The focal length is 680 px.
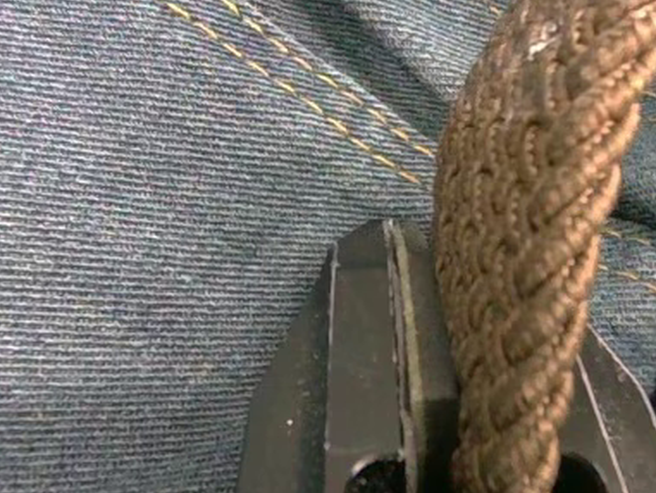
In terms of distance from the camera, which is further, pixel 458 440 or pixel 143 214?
pixel 143 214

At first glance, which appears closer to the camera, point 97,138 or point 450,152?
point 450,152

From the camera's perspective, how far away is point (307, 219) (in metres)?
0.097

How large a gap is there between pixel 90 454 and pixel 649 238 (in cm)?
8.0

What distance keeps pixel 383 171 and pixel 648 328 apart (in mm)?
44

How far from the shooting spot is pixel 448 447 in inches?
2.38

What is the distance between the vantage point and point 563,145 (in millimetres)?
53

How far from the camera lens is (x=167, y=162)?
3.74 inches

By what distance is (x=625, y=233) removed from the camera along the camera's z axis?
9.5cm

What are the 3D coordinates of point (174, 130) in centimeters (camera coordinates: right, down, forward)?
(-2.1, -1.6, 9.6)

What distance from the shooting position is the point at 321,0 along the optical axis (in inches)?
3.84

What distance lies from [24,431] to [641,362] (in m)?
0.079

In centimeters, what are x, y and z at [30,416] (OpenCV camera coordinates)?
(-3.6, 2.0, 8.7)

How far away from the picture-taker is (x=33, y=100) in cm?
9.3

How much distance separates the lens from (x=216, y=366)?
0.303ft

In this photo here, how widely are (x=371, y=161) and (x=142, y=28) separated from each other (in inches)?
1.47

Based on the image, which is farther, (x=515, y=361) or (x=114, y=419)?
(x=114, y=419)

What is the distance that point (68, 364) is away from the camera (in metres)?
0.089

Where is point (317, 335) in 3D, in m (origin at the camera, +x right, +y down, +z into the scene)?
(-0.001, 0.009, 0.068)

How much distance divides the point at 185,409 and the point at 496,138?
0.180 feet
